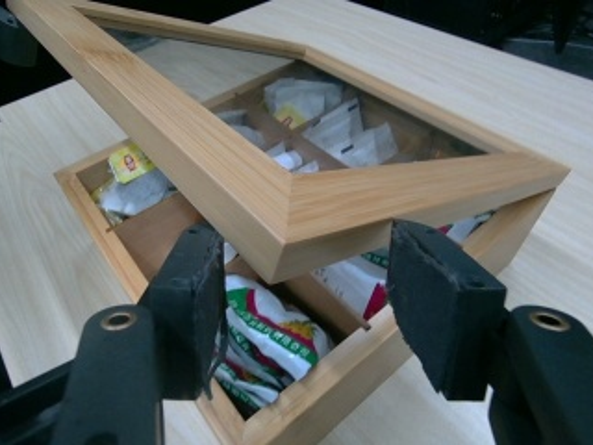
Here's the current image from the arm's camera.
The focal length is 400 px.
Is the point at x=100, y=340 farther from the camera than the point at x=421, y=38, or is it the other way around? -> the point at x=421, y=38
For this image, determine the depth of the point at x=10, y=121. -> 17.6 in
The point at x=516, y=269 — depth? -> 11.6 in
